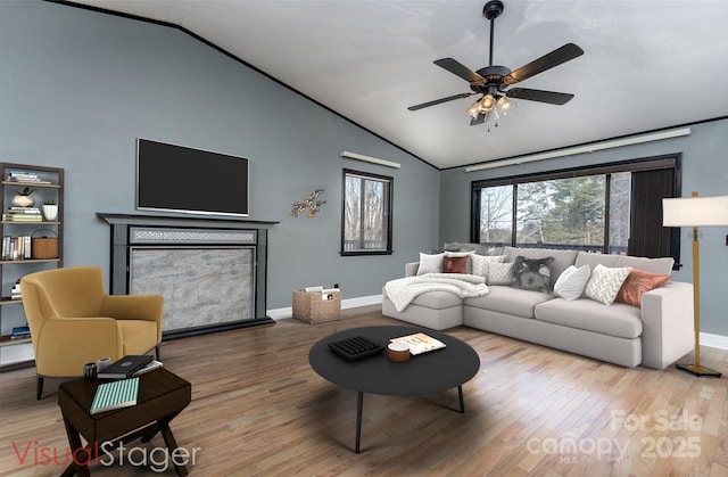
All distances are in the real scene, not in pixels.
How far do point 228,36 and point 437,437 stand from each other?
4196 mm

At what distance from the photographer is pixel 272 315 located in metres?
4.43

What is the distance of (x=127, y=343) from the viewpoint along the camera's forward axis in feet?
7.66

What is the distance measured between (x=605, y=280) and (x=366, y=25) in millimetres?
3368

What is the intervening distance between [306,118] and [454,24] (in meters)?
2.39

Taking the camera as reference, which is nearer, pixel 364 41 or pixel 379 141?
pixel 364 41

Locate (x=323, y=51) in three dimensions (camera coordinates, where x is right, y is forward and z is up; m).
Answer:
(-0.43, 3.64, 2.00)

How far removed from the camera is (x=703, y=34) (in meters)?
2.64

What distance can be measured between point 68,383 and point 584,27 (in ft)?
13.5

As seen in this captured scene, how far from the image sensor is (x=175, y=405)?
1.57 meters

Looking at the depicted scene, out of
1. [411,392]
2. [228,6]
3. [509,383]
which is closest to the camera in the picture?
[411,392]

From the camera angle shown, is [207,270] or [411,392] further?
[207,270]

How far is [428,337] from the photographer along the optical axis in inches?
96.3

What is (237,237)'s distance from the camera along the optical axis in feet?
13.4

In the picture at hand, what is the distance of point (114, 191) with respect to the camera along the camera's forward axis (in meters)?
3.38

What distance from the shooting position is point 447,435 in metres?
1.91

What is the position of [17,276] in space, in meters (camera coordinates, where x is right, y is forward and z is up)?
(-3.01, 2.95, -0.33)

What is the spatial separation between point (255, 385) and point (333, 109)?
3.86 m

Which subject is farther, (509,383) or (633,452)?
(509,383)

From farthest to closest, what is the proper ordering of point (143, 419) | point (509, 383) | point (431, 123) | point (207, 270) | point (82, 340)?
point (431, 123) > point (207, 270) > point (509, 383) > point (82, 340) > point (143, 419)

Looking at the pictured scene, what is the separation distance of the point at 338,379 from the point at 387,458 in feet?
1.47

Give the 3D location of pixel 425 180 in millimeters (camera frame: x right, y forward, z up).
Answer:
(1158, 6344, 1084)

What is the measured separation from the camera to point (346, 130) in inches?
203
